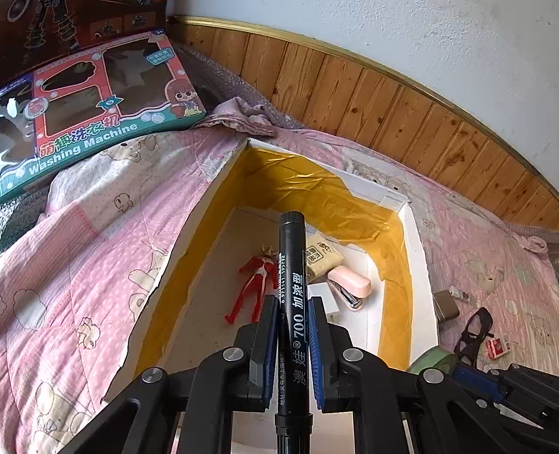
pink stapler pixel ... (x=350, y=285)
white box pixel ... (x=202, y=223)
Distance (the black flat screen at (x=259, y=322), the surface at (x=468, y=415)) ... no black flat screen in this image
camera range to the surface at (x=76, y=131) ... 324 mm
black marker pixel ... (x=292, y=270)
